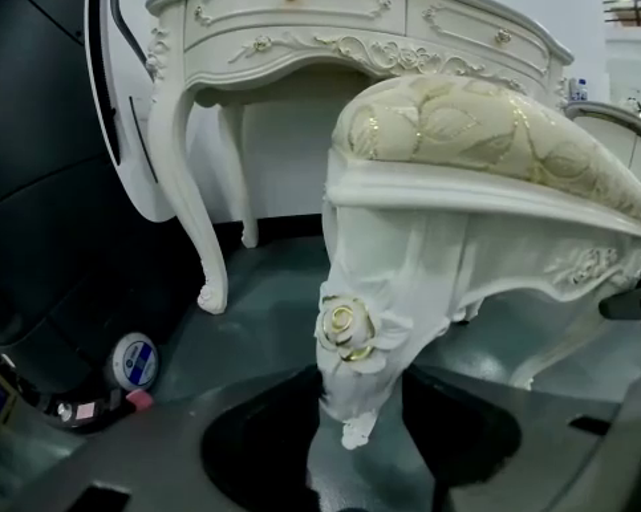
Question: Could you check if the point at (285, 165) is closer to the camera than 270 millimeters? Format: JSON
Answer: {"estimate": false}

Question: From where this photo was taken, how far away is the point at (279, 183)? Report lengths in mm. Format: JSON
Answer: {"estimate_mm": 564}

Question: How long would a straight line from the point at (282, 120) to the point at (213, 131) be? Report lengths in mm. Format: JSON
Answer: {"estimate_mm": 172}

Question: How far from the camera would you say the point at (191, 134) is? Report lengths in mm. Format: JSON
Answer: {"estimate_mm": 430}

